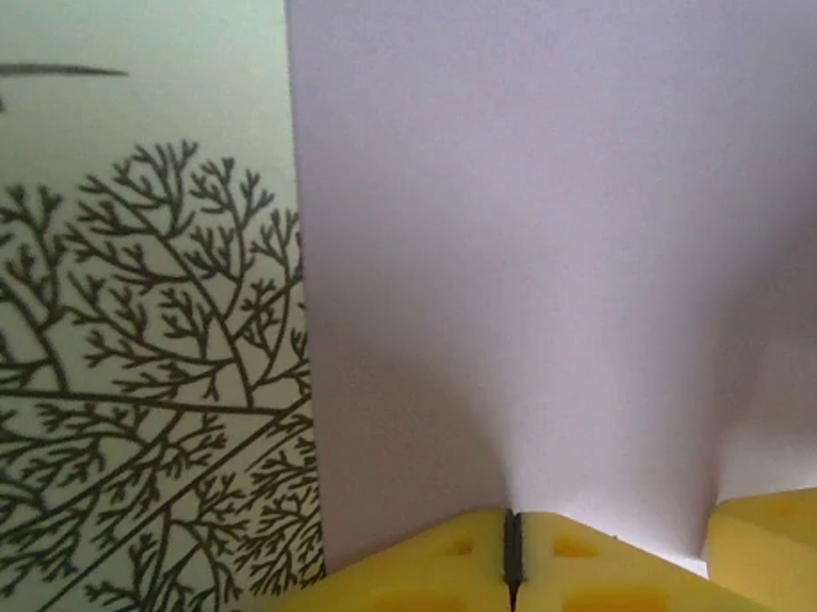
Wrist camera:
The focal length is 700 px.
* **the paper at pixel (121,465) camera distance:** 5.9 cm.
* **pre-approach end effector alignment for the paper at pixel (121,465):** 3.4 cm left / 3.3 cm up.
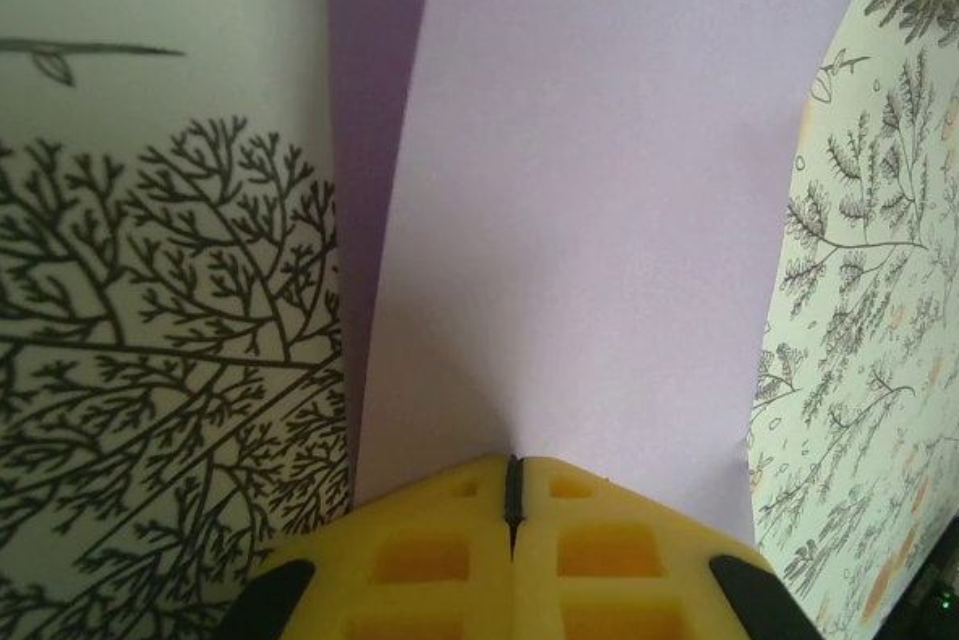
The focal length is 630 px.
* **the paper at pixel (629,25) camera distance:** 8.5 cm.
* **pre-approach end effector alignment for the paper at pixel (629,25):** 1.6 cm right / 6.3 cm up.
